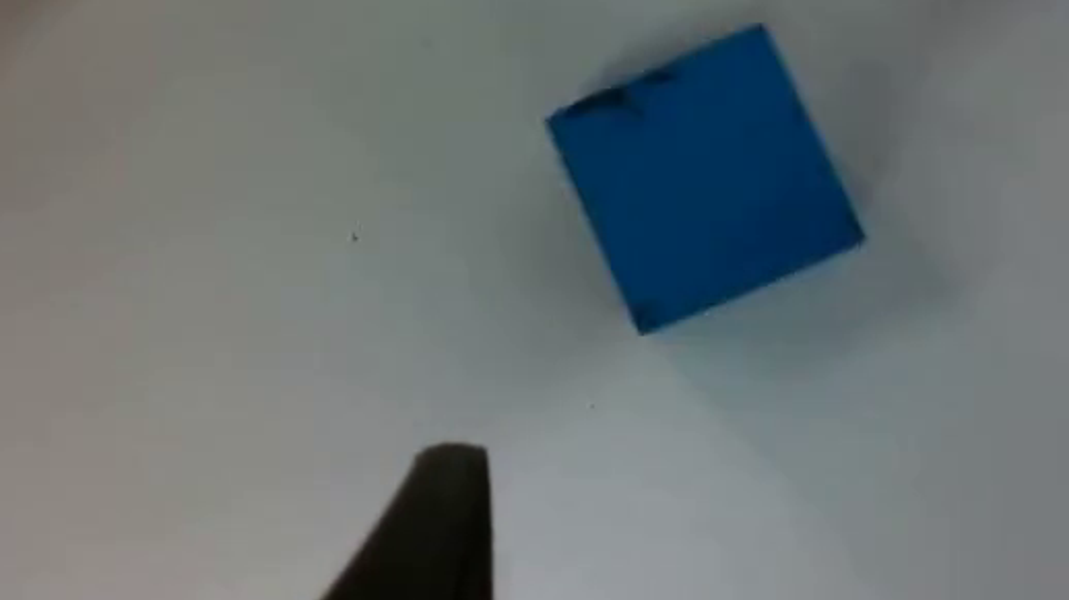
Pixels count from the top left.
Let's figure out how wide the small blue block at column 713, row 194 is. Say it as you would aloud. Two inches
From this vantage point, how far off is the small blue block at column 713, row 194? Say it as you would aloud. Ten inches
